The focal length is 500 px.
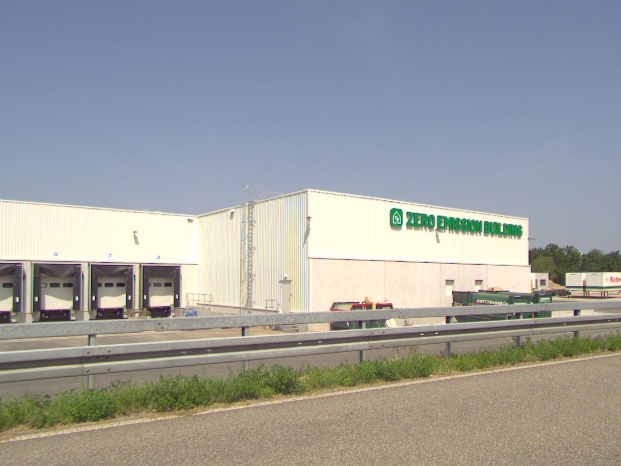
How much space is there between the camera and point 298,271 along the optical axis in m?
31.3

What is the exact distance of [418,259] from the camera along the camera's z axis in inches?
1459

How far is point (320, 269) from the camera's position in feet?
102

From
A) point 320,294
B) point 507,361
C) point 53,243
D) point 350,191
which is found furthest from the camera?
point 53,243

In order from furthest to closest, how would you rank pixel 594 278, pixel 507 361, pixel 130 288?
1. pixel 594 278
2. pixel 130 288
3. pixel 507 361

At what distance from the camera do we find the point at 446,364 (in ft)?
25.0

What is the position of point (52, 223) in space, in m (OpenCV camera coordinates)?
(-19.27, -0.66, 36.42)

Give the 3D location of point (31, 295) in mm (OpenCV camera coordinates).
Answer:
(-20007, 4309, 34508)

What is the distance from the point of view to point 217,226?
132 ft

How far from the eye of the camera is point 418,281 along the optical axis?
36.9 meters

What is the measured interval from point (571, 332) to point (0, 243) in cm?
3641

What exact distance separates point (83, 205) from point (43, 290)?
689 centimetres

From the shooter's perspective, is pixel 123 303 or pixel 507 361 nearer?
pixel 507 361

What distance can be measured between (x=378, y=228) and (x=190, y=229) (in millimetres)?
17406

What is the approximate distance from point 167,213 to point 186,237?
257 centimetres

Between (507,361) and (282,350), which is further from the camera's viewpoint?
(507,361)

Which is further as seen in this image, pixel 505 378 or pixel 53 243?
pixel 53 243

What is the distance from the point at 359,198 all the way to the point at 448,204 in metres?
9.58

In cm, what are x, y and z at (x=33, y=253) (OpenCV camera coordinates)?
(-2030, 140, 3542)

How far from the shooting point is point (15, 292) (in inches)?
1336

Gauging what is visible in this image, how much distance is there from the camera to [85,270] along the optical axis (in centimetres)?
3746

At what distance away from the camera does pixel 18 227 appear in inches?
1376

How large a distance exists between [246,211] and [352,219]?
327 inches
